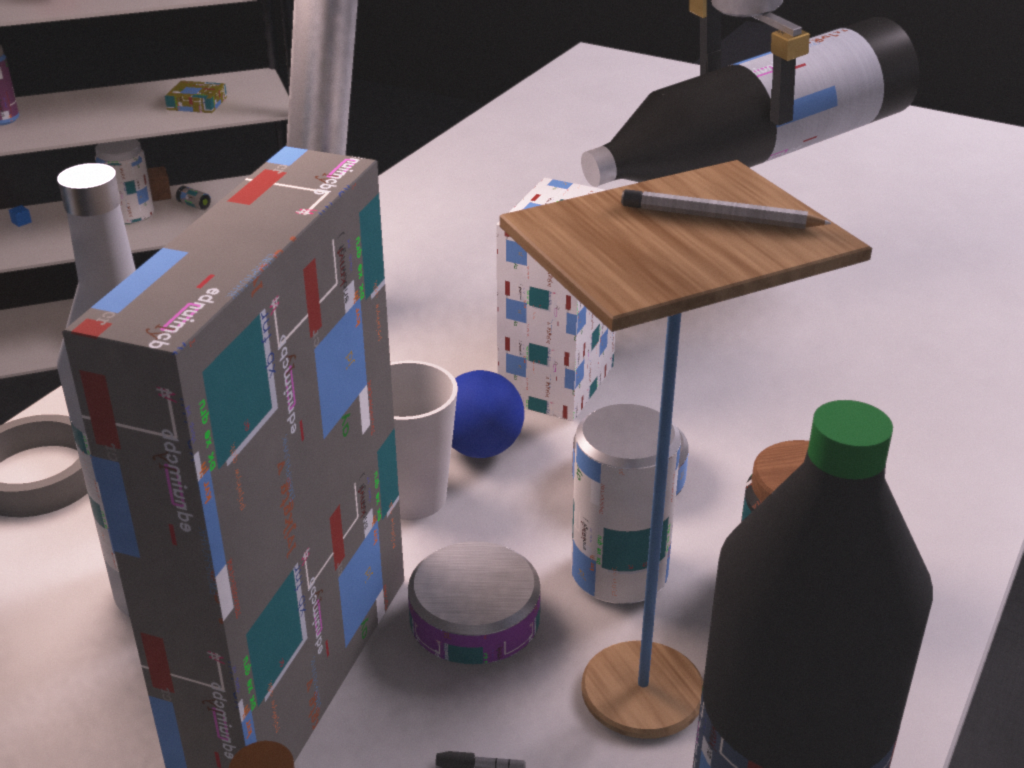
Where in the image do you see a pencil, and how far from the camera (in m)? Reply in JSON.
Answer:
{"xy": [721, 209], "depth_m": 0.604}

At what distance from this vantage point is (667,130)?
1032 mm

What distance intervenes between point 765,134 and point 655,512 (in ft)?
1.563

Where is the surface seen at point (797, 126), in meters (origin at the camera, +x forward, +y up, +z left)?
(1.072, 0.217, -0.241)

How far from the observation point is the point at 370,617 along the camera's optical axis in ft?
2.662

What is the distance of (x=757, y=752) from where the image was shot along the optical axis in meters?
0.542

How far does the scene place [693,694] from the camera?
769 mm

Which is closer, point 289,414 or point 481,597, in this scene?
point 289,414

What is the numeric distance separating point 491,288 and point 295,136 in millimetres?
257

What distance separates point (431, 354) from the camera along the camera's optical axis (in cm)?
109.3

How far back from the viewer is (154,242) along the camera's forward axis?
90.84 inches

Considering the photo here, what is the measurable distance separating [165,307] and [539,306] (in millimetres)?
443

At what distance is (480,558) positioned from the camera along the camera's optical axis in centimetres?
82.9

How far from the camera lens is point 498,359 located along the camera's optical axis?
3.317 feet

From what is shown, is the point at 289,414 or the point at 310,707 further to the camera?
the point at 310,707

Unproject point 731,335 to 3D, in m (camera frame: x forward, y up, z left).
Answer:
(1.118, 0.043, -0.193)

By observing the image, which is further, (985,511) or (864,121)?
(864,121)

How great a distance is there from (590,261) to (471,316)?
57.4 centimetres
